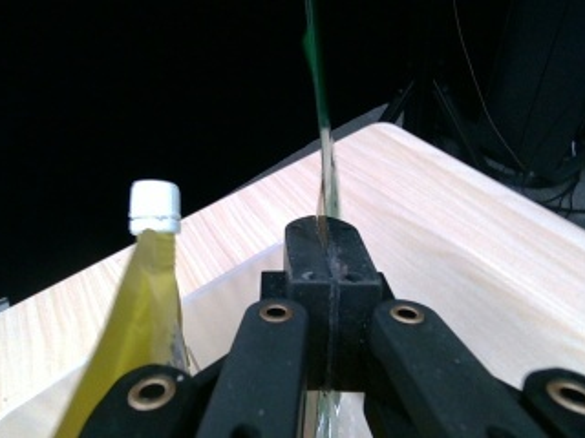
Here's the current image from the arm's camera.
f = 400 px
> What's the distance to the white cap @ (156, 208) from the camera position?
~15.9 centimetres
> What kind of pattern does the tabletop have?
It has a pale, streaky wood-grain pattern.
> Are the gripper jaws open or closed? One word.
Closed
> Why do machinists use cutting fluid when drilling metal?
It cools and lubricates the cut, so the tool lasts longer and the finish is better.
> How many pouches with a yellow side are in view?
Just one
